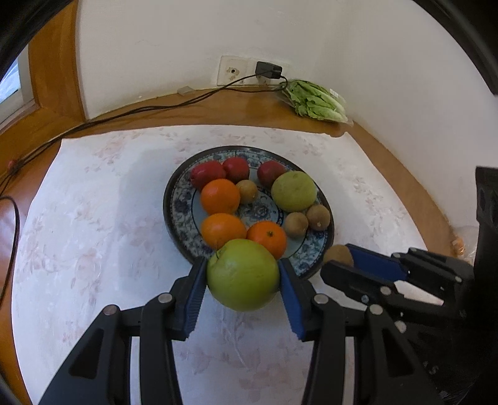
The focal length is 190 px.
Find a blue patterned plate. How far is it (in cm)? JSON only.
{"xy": [184, 212], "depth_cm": 17.3}
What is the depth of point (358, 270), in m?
0.099
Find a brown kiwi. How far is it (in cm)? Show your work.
Pixel: (296, 221)
Edge pixels: (295, 212), (295, 238)
Span in the image = 238 - 212 = 26 px
True span ~ 2.5 cm
Distance = focal length * true span / span in the image = 190 * 2.5 / 26 = 18.3 cm
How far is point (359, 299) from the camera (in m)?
0.090
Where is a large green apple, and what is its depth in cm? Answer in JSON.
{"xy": [242, 270], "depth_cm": 9.6}
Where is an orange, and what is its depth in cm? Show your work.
Pixel: (220, 196)
Edge pixels: (200, 197), (240, 195)
Span in the image = sqrt((240 - 200)**2 + (197 - 195)**2) = 40 px
True span ~ 3.5 cm
Distance = focal length * true span / span in the image = 190 * 3.5 / 40 = 16.6 cm
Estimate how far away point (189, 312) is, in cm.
7.4
